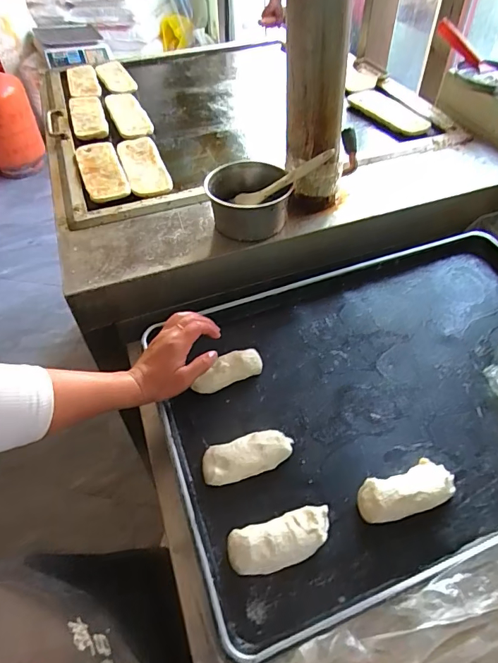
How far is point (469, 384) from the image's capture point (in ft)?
1.926

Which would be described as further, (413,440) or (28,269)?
(28,269)

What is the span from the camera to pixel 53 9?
1.944m

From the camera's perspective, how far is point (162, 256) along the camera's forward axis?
0.651 metres

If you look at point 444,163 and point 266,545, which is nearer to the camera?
point 266,545

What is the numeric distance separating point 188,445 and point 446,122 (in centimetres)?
83.4

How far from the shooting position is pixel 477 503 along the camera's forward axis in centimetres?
49.4

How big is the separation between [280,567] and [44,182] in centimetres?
213.8

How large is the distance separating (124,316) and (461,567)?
0.516 metres

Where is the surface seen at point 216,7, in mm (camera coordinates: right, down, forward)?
(-177, -1804, 2296)

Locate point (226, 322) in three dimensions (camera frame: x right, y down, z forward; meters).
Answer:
(-0.032, -0.016, 0.641)

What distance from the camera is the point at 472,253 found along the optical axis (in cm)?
71.8

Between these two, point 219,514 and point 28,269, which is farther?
point 28,269

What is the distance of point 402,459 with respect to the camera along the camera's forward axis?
20.89 inches

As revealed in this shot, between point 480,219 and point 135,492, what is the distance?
114.9 centimetres

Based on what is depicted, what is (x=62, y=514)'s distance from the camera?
133.4 cm

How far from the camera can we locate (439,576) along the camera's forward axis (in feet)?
1.387

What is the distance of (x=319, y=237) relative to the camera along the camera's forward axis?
2.240 feet

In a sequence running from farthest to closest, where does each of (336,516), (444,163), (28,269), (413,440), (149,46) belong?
(149,46), (28,269), (444,163), (413,440), (336,516)

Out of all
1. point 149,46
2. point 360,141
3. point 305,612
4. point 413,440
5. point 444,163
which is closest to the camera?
point 305,612

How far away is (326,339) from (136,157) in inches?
20.07

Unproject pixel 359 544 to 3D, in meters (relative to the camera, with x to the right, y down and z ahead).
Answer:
(0.113, 0.215, 0.471)

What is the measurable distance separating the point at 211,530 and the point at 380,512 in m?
0.177
